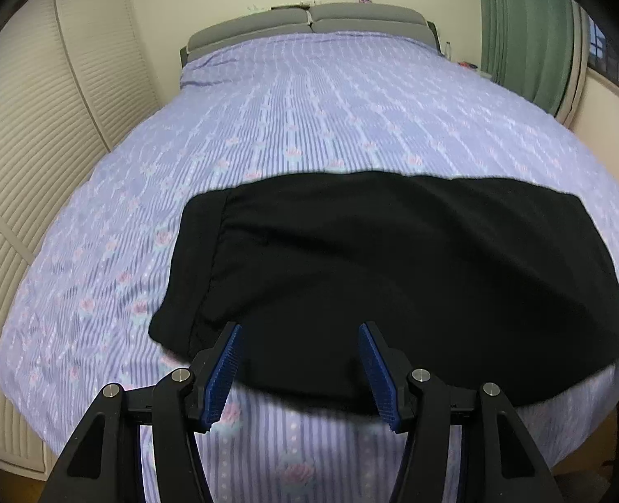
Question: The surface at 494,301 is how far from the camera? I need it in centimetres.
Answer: about 15 centimetres

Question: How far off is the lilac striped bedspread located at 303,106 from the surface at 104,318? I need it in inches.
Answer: about 18 inches

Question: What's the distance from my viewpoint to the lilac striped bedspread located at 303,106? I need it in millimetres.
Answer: about 425 millimetres

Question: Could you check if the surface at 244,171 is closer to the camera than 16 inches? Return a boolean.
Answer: true

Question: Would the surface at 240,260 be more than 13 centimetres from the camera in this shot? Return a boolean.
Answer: true

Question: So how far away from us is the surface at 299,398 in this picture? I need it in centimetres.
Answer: about 15 centimetres

